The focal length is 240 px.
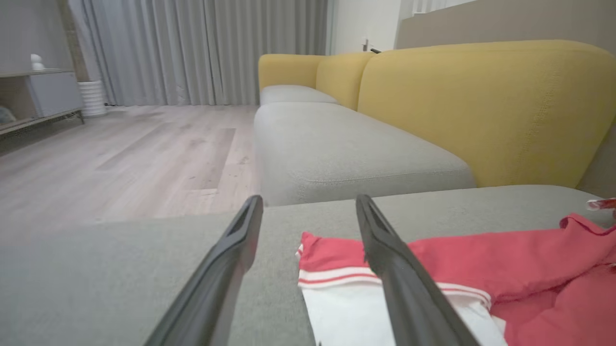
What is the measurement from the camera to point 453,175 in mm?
626

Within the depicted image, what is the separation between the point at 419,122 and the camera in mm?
944

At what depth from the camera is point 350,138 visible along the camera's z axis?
72.6 cm

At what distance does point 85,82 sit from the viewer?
224.0 centimetres

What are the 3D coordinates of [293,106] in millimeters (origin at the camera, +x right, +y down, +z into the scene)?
(-75, -398, 1222)

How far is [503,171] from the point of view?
24.90 inches

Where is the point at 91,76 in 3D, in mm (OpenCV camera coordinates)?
(-2549, -1258, 2645)

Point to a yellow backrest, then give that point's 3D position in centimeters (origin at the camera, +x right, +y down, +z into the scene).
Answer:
(481, 106), at (51.0, -22.7, 67.8)

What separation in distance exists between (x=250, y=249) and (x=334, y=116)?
1015 mm

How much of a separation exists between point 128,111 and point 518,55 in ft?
11.290

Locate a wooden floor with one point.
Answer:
[120, 158]

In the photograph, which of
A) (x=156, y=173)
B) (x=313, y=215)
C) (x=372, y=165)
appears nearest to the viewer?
(x=313, y=215)

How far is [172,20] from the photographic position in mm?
2767

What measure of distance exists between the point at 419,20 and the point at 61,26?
3.271 metres

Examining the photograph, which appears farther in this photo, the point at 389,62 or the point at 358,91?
the point at 358,91

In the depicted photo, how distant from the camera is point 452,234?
29.6 centimetres

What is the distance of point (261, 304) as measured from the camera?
203 millimetres

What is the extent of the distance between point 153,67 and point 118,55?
413mm

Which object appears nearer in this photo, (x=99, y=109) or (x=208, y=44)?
(x=99, y=109)
